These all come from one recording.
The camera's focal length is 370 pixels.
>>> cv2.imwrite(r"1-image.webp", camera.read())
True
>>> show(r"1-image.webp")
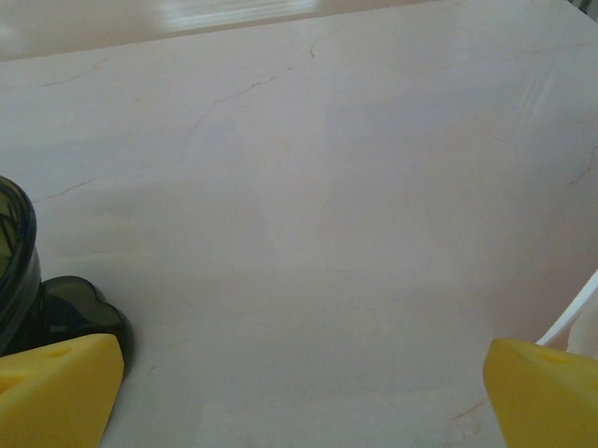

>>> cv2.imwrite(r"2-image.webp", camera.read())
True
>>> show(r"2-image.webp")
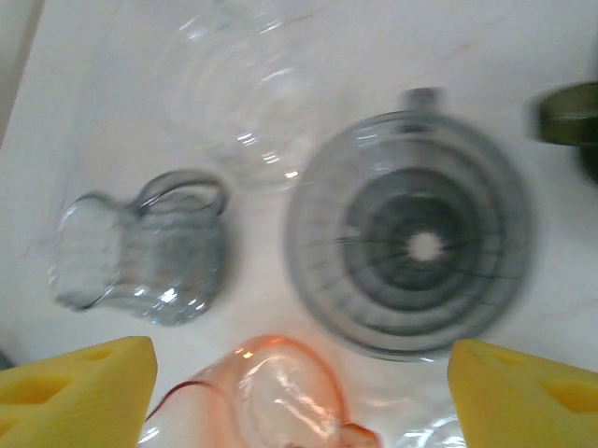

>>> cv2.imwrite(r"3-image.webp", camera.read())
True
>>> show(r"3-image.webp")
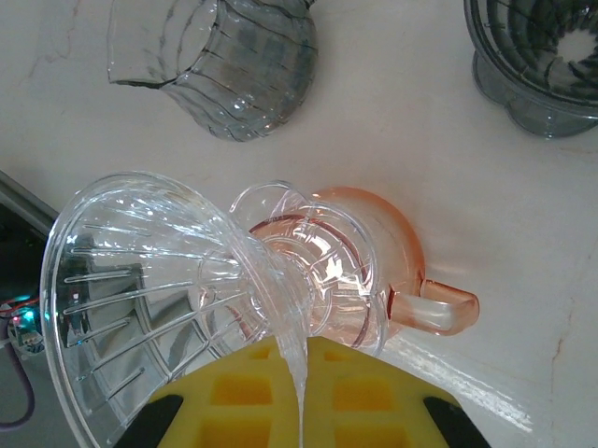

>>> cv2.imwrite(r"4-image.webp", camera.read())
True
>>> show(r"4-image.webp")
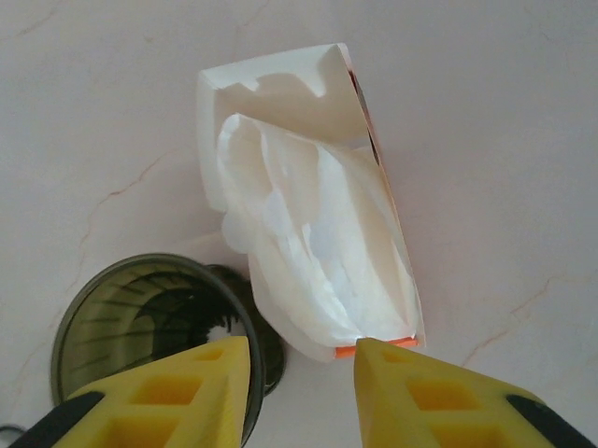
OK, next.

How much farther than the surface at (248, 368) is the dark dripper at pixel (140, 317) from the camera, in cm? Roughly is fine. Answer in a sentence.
Depth difference is 11 cm.

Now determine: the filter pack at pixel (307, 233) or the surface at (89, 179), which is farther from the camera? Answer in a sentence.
I'd go with the surface at (89, 179).

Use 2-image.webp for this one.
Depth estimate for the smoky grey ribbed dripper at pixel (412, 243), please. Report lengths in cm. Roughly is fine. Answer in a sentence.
The depth is 23 cm.

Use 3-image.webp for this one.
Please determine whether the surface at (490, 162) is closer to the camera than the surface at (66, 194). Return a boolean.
True

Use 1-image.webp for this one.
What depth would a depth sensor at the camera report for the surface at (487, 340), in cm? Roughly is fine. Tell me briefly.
16 cm from the camera.

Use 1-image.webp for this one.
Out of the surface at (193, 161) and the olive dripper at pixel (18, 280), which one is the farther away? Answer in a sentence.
The surface at (193, 161), it's more distant.

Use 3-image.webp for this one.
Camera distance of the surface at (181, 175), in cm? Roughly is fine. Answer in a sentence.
The depth is 31 cm.

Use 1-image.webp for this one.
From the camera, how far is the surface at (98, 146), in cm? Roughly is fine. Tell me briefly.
Around 28 cm.

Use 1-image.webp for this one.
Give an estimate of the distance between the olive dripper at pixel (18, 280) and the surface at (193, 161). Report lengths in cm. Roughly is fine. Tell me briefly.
Just about 16 cm.

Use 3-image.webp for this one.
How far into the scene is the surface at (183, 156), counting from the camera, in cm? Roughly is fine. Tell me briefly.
Close to 31 cm.

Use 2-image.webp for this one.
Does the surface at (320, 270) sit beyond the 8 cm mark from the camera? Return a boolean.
True

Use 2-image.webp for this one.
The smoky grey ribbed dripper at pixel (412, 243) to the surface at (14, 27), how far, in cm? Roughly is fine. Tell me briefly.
Looks like 68 cm.

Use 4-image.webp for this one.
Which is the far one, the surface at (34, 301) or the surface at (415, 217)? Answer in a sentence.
It's the surface at (34, 301).

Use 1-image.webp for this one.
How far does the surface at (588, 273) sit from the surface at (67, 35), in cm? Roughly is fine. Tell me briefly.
Best guess: 51 cm.

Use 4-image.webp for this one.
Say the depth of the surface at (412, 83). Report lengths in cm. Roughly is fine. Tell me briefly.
Estimated at 24 cm.

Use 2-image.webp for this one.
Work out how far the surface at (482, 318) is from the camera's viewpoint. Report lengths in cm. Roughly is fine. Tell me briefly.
About 14 cm.

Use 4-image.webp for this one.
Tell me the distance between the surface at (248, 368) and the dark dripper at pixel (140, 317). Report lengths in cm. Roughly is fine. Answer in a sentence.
They're about 13 cm apart.

